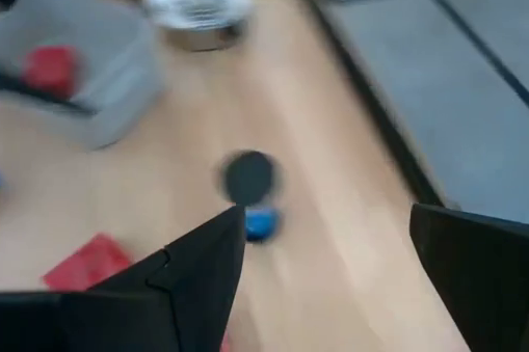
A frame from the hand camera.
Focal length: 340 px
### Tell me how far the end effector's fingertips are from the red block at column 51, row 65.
~42.4 cm

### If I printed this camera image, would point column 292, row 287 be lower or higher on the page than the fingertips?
lower

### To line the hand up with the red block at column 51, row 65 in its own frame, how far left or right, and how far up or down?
left: 29.7 cm, up: 2.7 cm

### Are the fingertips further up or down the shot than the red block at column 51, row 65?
down

